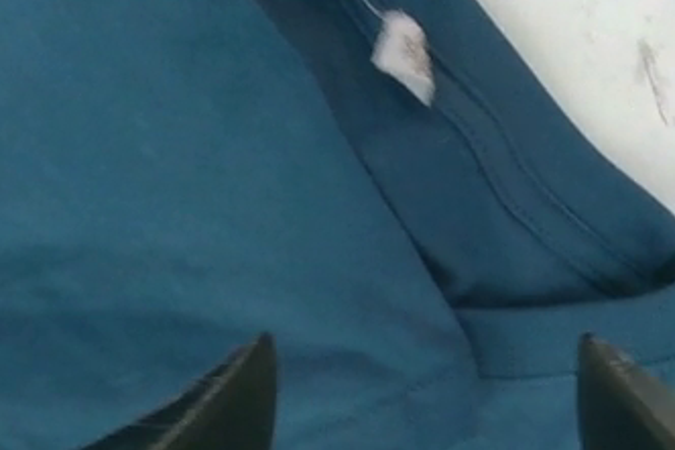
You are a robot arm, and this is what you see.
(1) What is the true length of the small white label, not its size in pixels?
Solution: 2 cm
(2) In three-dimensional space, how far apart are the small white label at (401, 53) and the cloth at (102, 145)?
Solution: 8 cm
